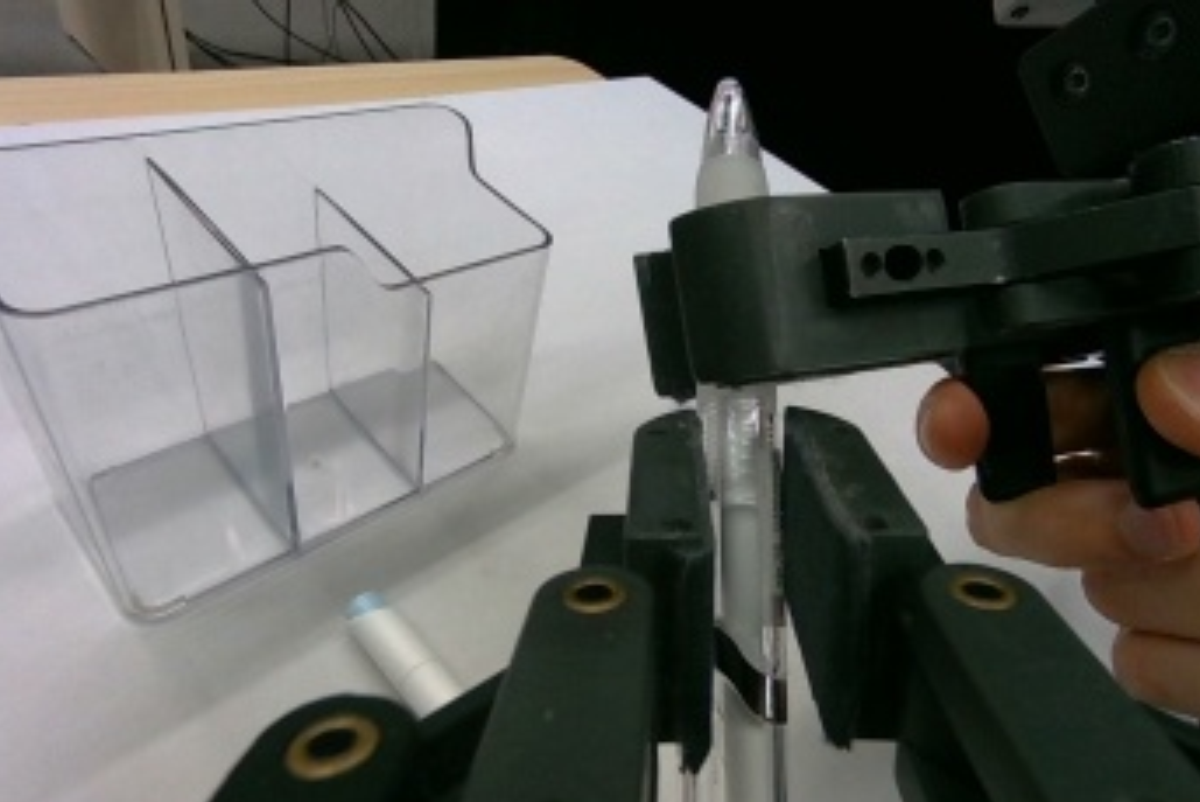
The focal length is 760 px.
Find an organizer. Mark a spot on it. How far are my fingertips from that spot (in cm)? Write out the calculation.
Where the fingertips would meet: at (743, 471), depth ≈ 11.4 cm
Organizer: at (253, 285), depth ≈ 15.9 cm
Forward = object depth − fingertip depth = 15.9 − 11.4 = 4.5 cm
Right of the fingertips ≈ -9.9 cm
Down from the fingertips ≈ -3.6 cm
Total distance = √(forward² + right² + down²) = √(4.5² + (-9.9)² + (-3.6)²) = 11.5 cm
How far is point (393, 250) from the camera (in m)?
0.26
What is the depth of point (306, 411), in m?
0.19
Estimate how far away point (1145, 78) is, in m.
0.15
